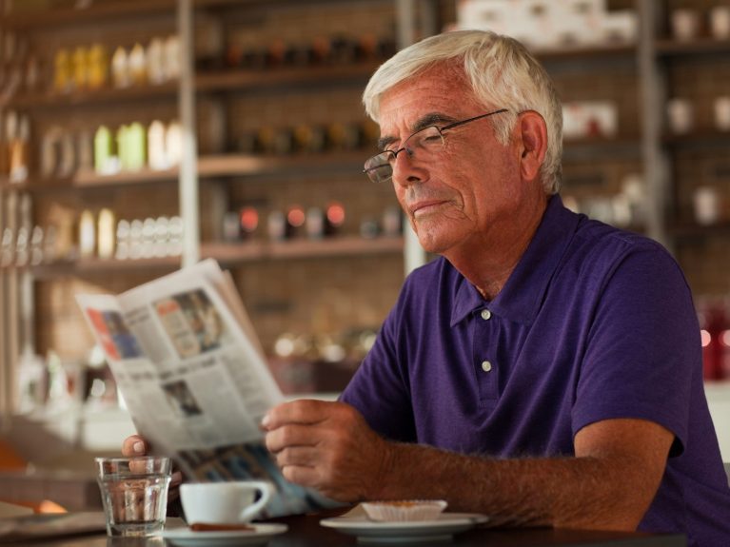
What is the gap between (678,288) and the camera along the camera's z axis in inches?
62.3

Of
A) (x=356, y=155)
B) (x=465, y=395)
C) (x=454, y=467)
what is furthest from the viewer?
(x=356, y=155)

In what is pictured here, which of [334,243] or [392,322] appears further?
[334,243]

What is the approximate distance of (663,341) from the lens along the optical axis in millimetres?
1496

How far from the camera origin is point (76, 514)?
1.57m

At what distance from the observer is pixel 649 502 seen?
55.3 inches

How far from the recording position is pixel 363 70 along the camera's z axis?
5.47 m

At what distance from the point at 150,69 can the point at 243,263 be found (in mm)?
1064

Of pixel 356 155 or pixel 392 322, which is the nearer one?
pixel 392 322

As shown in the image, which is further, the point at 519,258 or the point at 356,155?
the point at 356,155

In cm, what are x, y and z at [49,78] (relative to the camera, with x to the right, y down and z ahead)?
(-168, -104, 633)

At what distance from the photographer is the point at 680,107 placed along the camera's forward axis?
504cm

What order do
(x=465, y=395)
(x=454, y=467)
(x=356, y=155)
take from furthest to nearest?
(x=356, y=155)
(x=465, y=395)
(x=454, y=467)

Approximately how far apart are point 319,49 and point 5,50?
1.88 meters

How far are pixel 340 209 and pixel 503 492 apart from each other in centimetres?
436

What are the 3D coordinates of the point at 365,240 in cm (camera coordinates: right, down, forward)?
(0, -15, 541)

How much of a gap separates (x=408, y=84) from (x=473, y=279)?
12.7 inches

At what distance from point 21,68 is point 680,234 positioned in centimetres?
354

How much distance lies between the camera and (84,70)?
609cm

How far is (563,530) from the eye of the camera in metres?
1.24

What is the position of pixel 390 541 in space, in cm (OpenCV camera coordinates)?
(2, 26, 115)

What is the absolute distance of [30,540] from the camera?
1367mm

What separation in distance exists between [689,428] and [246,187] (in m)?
4.50
